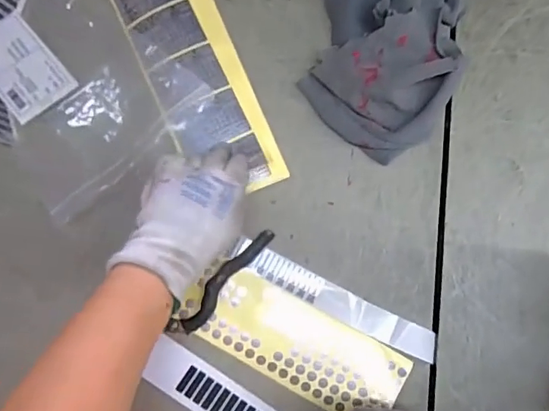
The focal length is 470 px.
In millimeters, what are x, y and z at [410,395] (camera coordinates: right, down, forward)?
(137, 190, 456)

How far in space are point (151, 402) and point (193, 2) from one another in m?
0.419

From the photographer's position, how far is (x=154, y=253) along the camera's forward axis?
37.8cm

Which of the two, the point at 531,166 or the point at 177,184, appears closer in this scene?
the point at 177,184

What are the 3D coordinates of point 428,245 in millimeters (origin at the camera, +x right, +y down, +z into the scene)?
(163, 42, 477)

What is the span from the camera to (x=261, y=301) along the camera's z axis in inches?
19.30

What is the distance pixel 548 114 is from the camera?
0.484m

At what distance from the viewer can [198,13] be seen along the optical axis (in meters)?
0.522

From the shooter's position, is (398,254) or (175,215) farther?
(398,254)

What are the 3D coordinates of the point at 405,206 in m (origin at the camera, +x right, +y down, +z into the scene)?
(0.140, 0.001, 0.483)

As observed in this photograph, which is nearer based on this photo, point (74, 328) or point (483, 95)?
point (74, 328)

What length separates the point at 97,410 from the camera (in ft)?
0.978

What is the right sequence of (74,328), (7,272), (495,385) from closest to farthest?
(74,328) < (495,385) < (7,272)

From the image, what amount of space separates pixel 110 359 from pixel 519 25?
523mm

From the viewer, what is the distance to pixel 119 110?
486 millimetres

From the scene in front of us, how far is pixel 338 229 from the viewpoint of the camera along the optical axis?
489 millimetres

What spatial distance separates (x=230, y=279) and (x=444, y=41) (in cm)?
32.9

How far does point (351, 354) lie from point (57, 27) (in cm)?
47.6

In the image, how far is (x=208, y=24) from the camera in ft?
1.709

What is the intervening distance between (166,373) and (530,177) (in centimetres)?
42.7

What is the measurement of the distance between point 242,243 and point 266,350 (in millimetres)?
112

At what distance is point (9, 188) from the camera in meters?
0.508

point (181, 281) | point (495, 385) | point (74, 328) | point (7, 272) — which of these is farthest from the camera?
point (7, 272)
